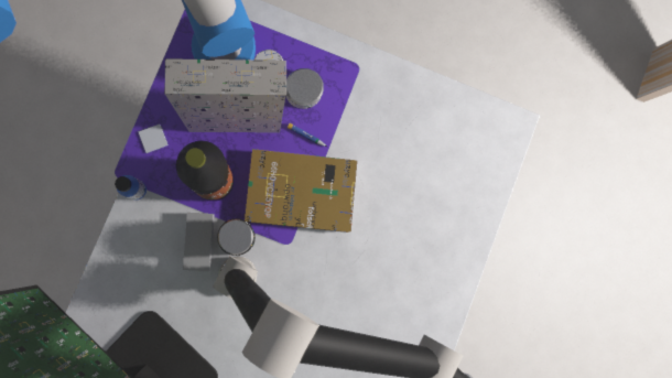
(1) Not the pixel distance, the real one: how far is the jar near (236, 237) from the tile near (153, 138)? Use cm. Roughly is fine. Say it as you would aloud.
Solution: thirty-one centimetres
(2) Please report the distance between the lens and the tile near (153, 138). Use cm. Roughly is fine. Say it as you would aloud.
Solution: one hundred nine centimetres
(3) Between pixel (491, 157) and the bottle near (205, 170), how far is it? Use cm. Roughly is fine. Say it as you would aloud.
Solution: sixty-eight centimetres
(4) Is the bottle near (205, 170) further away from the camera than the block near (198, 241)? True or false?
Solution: false
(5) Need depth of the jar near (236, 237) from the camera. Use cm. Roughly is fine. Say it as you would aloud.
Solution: ninety-eight centimetres
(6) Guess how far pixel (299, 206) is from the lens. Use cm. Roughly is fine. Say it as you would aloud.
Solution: one hundred nine centimetres
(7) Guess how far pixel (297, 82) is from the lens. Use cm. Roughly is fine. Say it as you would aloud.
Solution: one hundred twelve centimetres
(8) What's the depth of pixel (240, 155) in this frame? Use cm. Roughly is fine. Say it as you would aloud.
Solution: one hundred twelve centimetres
